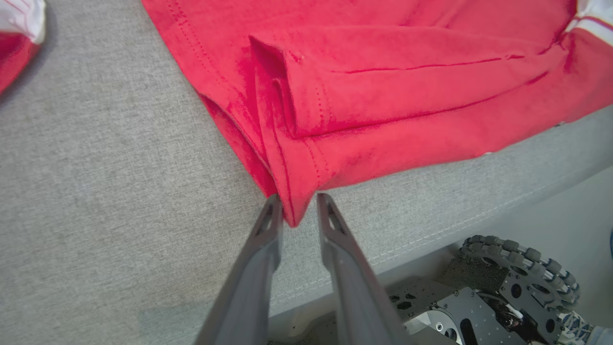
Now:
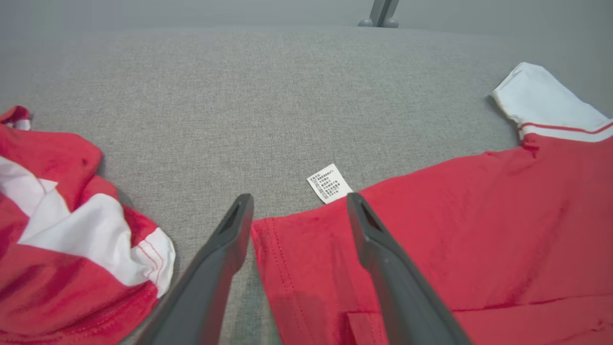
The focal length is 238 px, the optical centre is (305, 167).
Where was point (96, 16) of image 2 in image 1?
out of view
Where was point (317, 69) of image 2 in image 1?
out of view
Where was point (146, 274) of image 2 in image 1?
[12, 20]
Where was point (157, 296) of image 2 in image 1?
[32, 42]
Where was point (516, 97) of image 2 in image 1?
out of view
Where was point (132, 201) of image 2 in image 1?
out of view
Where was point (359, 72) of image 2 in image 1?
out of view
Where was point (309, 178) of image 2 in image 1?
out of view
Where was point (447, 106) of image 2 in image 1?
out of view
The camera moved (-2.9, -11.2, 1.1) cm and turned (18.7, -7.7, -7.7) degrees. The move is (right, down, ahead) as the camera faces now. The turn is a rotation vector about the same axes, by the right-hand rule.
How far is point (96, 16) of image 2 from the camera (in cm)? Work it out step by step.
Same point in image 1: out of view, so can't triangulate
Estimated depth ≈ 47.4 cm
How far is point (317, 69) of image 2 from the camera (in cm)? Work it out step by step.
Same point in image 1: out of view, so can't triangulate
Estimated depth ≈ 25.6 cm
